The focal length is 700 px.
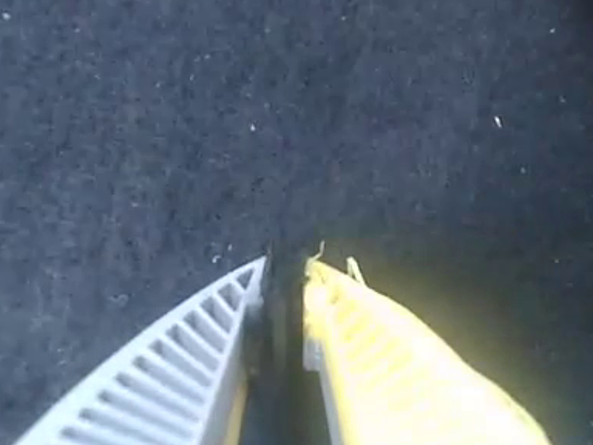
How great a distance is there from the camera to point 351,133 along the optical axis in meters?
0.132

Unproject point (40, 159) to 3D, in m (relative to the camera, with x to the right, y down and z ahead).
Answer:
(-0.047, -0.012, 0.132)

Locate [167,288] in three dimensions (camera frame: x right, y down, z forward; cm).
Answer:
(-2.3, 1.2, 13.2)

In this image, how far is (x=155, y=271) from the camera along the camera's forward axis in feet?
0.433

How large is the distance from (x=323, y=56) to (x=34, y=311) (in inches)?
2.77

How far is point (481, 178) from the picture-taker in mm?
132

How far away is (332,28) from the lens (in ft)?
0.433

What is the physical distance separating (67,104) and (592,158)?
99mm

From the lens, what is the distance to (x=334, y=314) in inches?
4.39

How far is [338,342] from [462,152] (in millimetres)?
48

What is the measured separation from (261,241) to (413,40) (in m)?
0.048

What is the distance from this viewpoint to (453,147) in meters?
0.132

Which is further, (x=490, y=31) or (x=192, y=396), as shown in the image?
(x=490, y=31)

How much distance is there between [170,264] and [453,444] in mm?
66

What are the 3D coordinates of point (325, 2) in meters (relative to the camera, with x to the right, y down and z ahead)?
(0.005, -0.042, 0.132)

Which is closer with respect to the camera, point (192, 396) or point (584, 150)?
point (192, 396)

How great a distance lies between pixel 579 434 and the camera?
5.18 inches

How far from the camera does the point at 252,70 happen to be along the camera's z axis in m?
0.132

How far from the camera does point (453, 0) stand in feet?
0.433

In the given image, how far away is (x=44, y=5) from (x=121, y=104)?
0.023 meters

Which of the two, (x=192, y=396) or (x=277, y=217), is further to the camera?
(x=277, y=217)
